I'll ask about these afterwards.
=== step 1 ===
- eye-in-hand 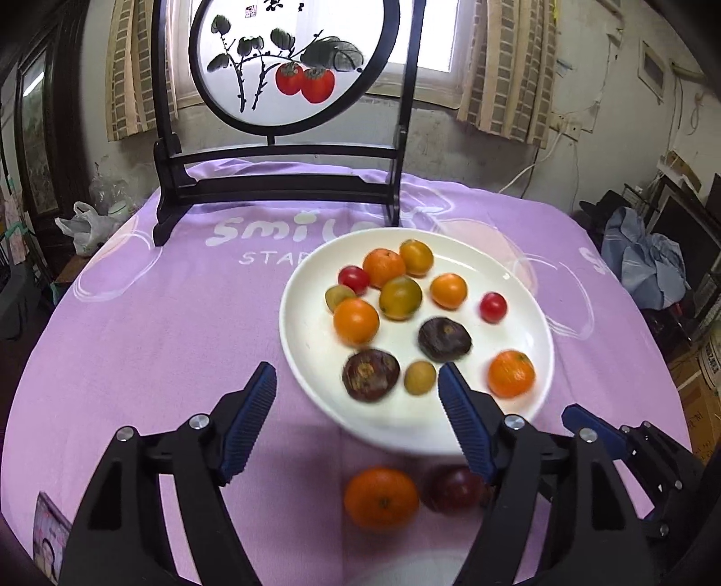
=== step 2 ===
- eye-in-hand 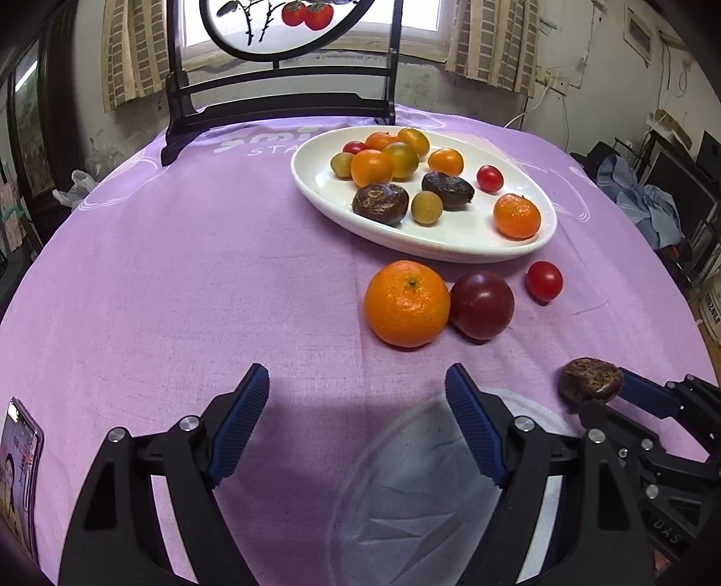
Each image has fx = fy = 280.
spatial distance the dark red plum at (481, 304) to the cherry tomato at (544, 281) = 7.7 centimeters
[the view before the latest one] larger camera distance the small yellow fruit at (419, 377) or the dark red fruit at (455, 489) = the small yellow fruit
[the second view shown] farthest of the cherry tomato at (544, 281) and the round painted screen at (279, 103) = the round painted screen
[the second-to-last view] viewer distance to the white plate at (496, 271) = 29.2 centimeters
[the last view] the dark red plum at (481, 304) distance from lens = 13.3 centimeters
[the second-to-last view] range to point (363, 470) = 16.7 centimeters
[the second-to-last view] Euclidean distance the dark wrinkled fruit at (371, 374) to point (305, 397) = 5.6 centimeters
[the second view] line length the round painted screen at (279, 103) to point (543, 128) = 113.2 centimeters
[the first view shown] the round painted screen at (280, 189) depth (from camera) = 36.6 centimeters
